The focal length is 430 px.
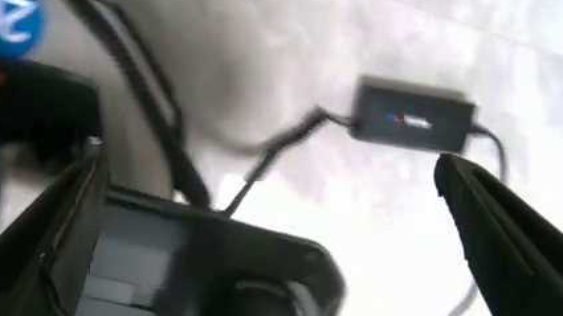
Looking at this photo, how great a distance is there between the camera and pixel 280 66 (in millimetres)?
762

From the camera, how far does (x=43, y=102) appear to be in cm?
49.5

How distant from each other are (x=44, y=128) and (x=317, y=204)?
483 millimetres

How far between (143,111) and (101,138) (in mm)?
63

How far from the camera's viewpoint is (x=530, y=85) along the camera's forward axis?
0.82 m

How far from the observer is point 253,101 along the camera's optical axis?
0.77 m

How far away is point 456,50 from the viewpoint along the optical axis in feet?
2.60

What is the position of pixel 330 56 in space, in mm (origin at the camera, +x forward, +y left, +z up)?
(770, -83, 177)

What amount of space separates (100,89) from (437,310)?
75.4 centimetres

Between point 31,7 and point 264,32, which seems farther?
point 264,32

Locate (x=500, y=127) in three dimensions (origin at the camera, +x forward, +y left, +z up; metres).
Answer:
(0.826, -0.396, 0.055)

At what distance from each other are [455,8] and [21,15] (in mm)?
671

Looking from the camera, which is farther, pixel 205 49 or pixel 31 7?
pixel 205 49

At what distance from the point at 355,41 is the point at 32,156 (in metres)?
0.55

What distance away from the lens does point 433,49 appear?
0.79 metres

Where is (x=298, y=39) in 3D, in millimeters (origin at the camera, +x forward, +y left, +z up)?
(757, -28, 205)

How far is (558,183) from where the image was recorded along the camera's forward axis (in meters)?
0.86

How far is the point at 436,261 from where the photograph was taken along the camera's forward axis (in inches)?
33.66

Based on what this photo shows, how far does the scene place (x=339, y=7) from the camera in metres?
0.75

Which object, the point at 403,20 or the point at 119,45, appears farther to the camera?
the point at 403,20

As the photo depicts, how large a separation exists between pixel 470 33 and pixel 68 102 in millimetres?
668
